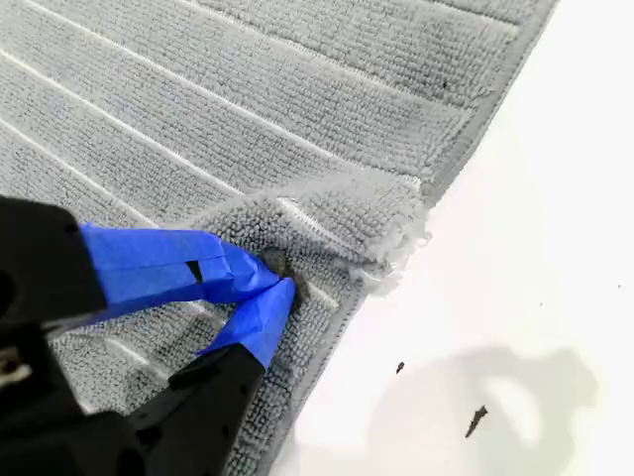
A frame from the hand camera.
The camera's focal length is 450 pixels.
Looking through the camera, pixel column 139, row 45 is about 176 mm away.
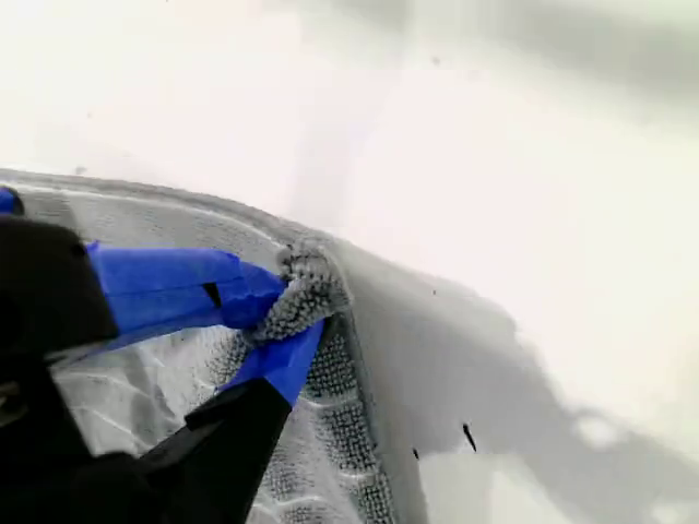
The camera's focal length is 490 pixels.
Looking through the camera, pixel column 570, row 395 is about 138 mm away.
